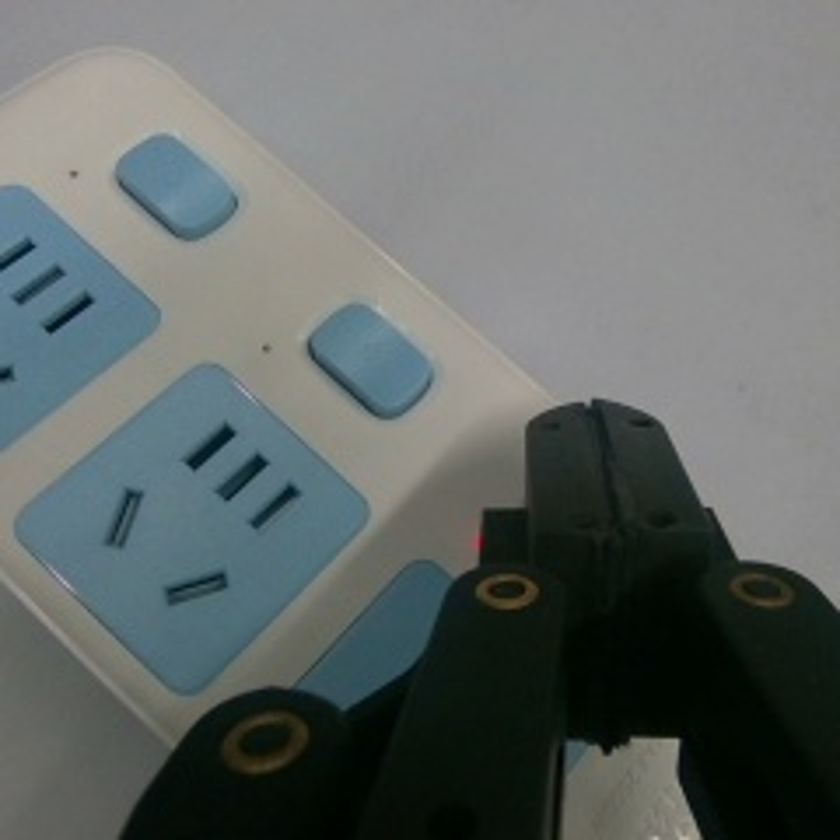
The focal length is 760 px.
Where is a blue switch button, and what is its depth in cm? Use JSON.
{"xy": [176, 183], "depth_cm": 11.8}
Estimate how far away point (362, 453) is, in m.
0.11
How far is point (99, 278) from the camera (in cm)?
11.2
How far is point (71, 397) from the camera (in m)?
0.10
